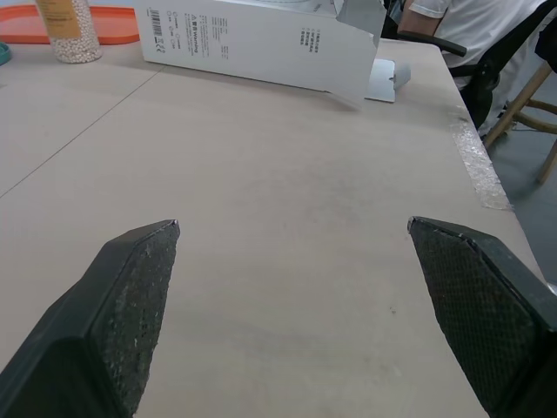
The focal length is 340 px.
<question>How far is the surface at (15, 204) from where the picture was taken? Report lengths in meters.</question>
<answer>0.258 m</answer>
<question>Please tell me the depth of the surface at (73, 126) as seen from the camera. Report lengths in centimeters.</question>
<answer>34.5 cm</answer>
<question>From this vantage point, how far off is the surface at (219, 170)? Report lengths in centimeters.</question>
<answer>31.3 cm</answer>
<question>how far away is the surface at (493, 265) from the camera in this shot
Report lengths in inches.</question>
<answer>2.7 in</answer>
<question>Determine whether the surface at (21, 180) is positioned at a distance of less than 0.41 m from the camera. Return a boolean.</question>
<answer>True</answer>
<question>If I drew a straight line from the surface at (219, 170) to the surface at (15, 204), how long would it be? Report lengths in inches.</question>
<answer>6.3 in</answer>
